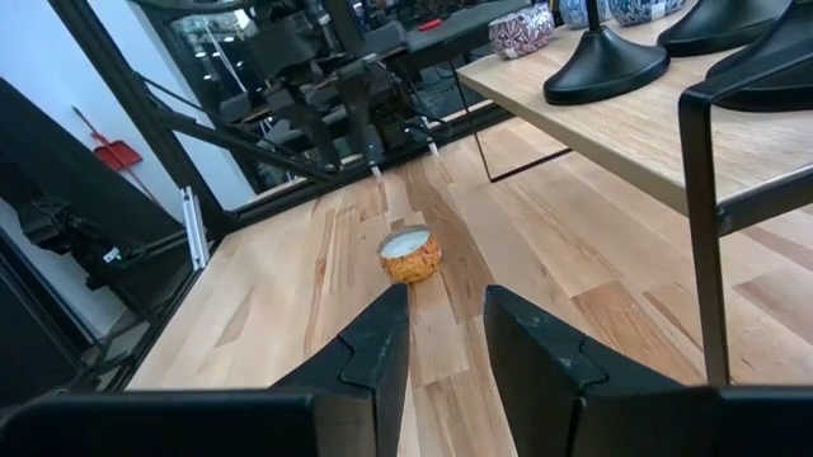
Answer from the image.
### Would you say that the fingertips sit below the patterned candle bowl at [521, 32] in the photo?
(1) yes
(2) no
1

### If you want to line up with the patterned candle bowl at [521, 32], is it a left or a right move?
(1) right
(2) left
1

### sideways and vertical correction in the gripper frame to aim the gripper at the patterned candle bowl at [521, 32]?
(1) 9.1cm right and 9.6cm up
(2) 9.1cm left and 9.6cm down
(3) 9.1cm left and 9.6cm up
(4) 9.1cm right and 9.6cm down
1

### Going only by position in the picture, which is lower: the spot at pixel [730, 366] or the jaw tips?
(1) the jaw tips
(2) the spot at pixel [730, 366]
2

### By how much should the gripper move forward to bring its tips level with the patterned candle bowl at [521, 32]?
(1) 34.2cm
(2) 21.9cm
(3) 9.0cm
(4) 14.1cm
1

